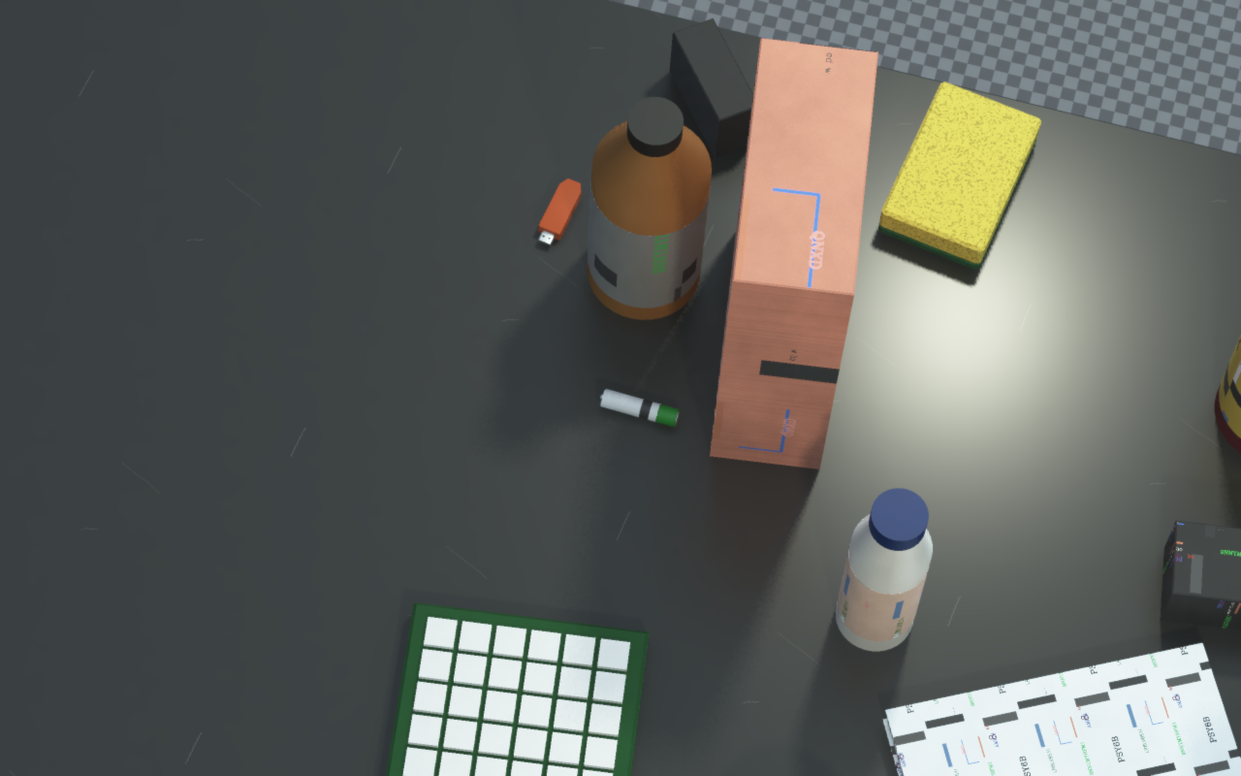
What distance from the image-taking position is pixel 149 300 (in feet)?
6.590

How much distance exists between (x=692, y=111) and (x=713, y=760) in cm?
40.4

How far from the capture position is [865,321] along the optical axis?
2.017 metres

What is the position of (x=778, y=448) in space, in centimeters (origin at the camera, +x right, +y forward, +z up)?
(8.8, 195.6, -3.4)

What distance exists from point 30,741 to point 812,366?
46.7 centimetres

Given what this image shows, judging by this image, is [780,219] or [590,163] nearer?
[780,219]

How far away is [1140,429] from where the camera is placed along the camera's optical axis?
1.992 meters

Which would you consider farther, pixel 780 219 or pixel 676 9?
pixel 676 9

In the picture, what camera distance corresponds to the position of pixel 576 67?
2086 mm

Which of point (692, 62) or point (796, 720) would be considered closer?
point (796, 720)

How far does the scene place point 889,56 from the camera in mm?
2973

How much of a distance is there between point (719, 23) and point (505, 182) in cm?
96.3

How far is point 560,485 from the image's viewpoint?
1.965 meters

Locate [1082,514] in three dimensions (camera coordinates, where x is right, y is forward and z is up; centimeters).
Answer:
(25.9, 196.8, -7.1)

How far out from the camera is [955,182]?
6.664 ft

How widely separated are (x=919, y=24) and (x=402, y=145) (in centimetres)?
101.9

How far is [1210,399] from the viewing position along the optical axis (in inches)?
78.82
